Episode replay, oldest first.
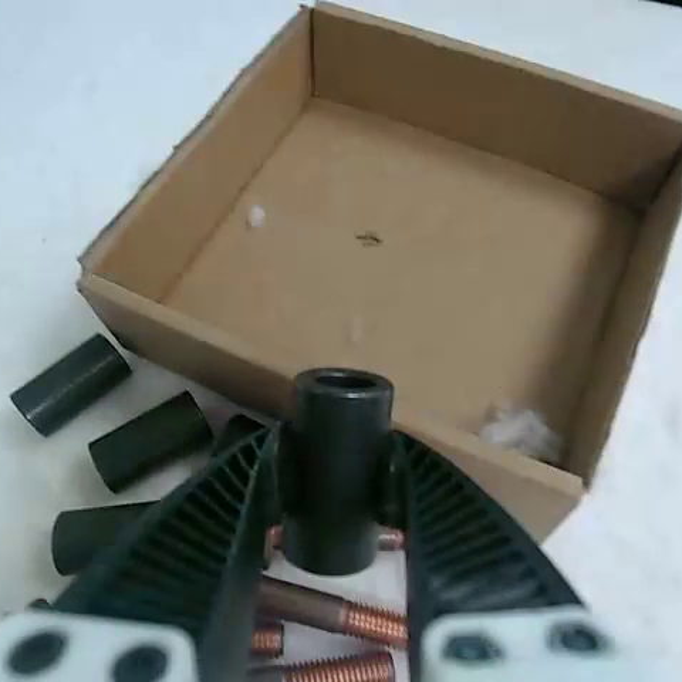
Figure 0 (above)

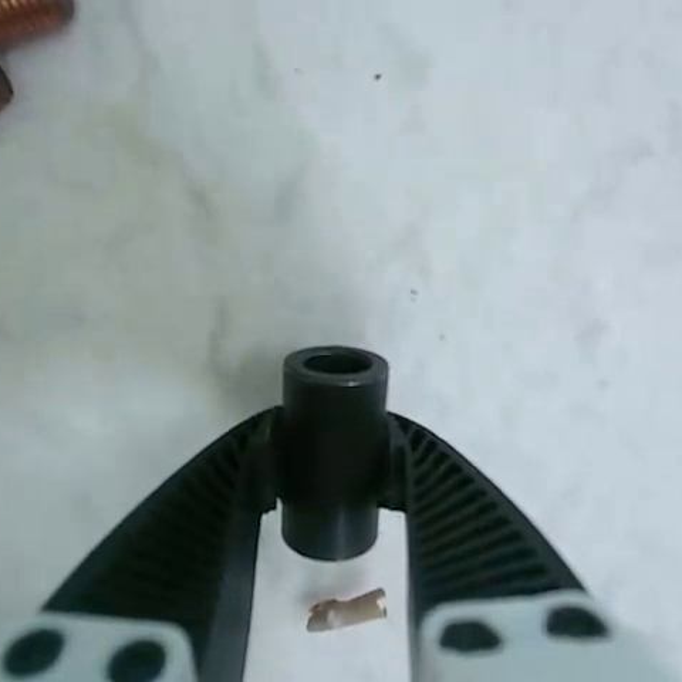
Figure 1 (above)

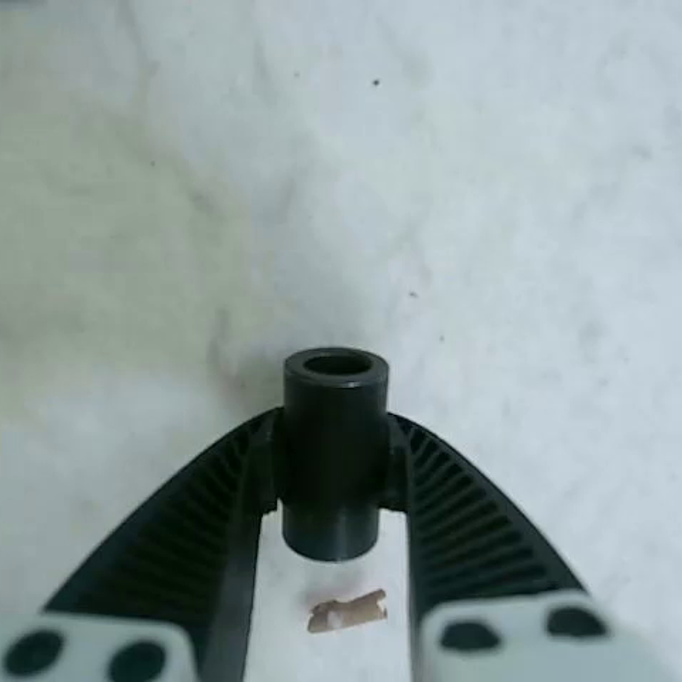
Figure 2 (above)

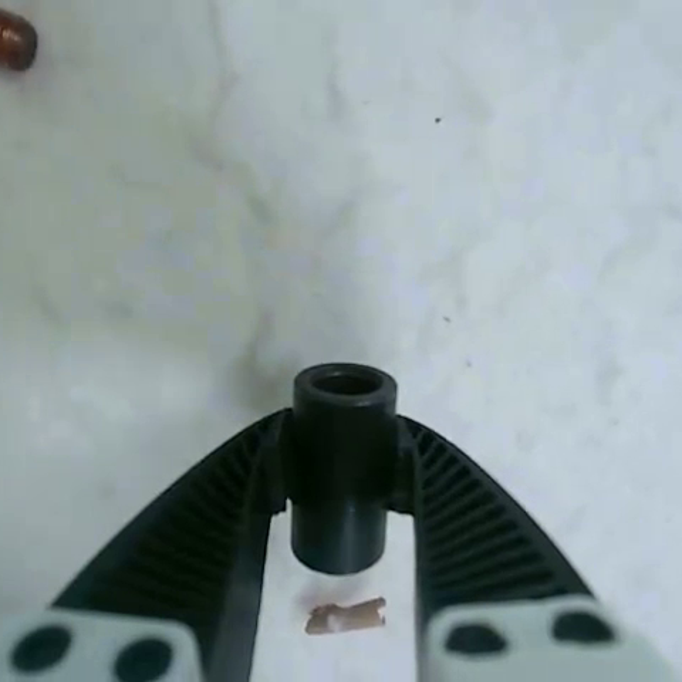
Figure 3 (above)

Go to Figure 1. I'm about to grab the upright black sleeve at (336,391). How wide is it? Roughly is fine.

approx. 2 cm

